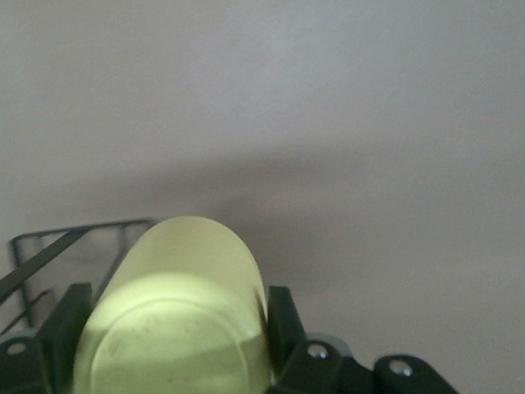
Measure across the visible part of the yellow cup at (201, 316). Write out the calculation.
True size ≈ 5.3 cm
Edges: (90, 316), (264, 316)
Size in the image = 264 − 90 = 174 px
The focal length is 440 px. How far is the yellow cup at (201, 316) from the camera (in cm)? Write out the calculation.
Distance = focal length × true size ÷ size in the image = 440 × 5.3 ÷ 174 = 13.4 cm
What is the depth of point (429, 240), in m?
0.36
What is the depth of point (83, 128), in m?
0.38
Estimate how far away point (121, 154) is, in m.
0.38
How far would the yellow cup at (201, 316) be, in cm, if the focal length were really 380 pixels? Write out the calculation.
Distance = focal length × true size ÷ size in the image = 380 × 5.3 ÷ 174 = 11.6 cm
